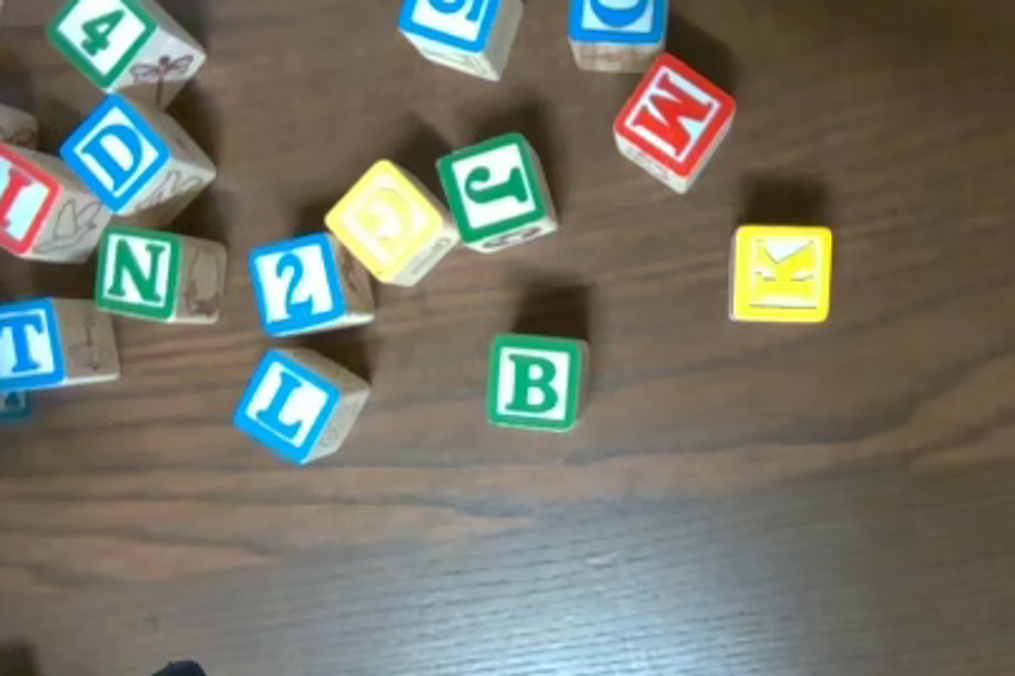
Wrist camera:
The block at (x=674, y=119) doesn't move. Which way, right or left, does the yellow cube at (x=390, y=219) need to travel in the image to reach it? Right
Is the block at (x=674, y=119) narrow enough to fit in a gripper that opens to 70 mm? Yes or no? Yes
